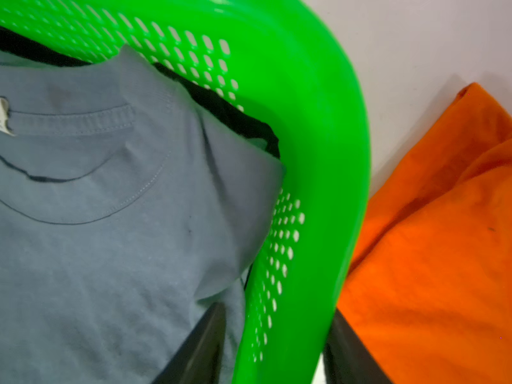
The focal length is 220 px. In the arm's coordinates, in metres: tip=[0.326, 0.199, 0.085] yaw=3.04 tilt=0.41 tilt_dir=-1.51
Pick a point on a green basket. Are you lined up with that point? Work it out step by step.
Green basket: at (258, 51)
Going straight down, the gripper lands at: (269, 312)
Error right in the image: about -0.004 m
Error up in the image: about 0.102 m
Image right, in the arm's axes = (cos(yaw), sin(yaw)) = (cos(3.04), sin(3.04)) = (-0.995, 0.101)
Image up, in the arm's axes = (-sin(yaw), cos(yaw)) = (-0.101, -0.995)
Move = error right * image right + error up * image up = -0.004 * (-0.995, 0.101) + 0.102 * (-0.101, -0.995) = (-0.006, -0.102) m
Goal = tip + move = (0.326, 0.199) + (-0.006, -0.102) = (0.320, 0.097) m
Length of the move = sqrt((-0.006)^2 + (-0.102)^2) = 0.102 m
Lined up (within 0.02 m)? 0.102 >= 0.02, so no
